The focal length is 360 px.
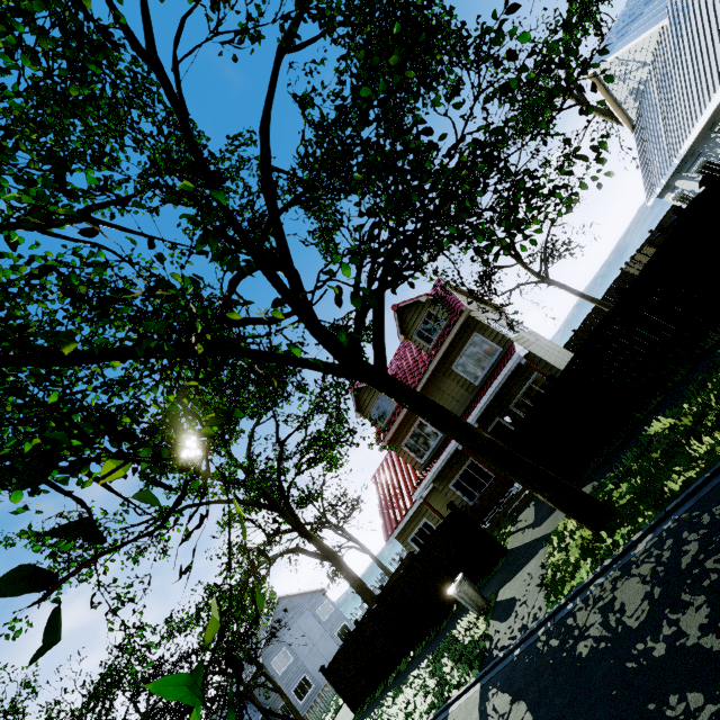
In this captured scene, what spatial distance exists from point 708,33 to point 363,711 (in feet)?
88.3

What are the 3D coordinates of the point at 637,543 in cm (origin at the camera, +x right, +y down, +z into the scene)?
(446, 296, 579)

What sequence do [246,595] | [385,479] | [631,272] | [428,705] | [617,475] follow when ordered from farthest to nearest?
[631,272] → [385,479] → [246,595] → [428,705] → [617,475]

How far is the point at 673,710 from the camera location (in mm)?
3377

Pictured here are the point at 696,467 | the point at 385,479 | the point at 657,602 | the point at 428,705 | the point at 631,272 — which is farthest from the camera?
the point at 631,272

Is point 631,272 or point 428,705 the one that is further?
point 631,272

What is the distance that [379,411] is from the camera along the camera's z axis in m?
19.2

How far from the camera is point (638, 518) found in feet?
19.9

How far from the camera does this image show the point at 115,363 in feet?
19.4

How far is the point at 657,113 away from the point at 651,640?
876 inches

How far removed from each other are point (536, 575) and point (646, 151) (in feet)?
77.8

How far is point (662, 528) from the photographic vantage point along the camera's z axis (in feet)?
18.0

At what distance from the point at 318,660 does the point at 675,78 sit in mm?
50112

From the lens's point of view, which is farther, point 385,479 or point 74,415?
point 385,479

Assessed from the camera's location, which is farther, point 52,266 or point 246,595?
point 246,595

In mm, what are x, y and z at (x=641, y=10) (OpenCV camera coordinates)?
(12452, -15434, 15906)

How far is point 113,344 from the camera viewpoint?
28.2 feet

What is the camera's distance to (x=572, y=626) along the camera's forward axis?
5.83 meters

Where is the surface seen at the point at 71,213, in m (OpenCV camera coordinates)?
(-2.52, -1.28, 3.14)

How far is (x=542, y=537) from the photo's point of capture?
955 cm

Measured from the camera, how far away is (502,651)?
7434 mm

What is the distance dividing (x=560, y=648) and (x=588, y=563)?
5.37ft

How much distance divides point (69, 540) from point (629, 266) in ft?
99.1
